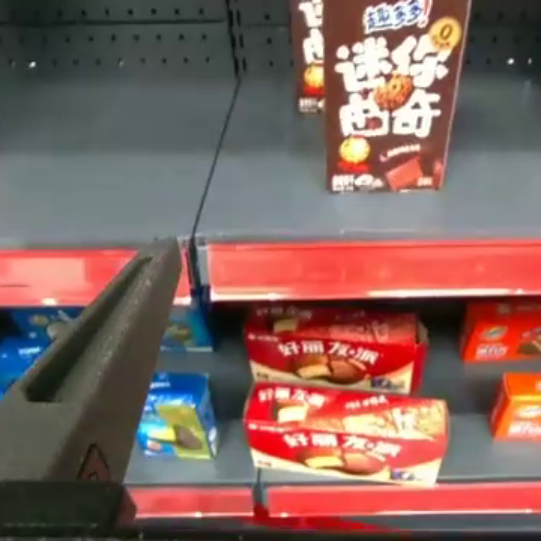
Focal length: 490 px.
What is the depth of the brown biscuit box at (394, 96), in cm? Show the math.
Physical size ≈ 9.1 cm
Endpoints: (326, 96), (456, 96)
Apparent size = 456 − 326 = 130 px
Depth = focal length × physical size / apparent size = 490 × 9.1 / 130 = 34.3 cm
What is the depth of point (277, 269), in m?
0.350
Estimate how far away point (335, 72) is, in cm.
32.8
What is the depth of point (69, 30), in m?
0.524
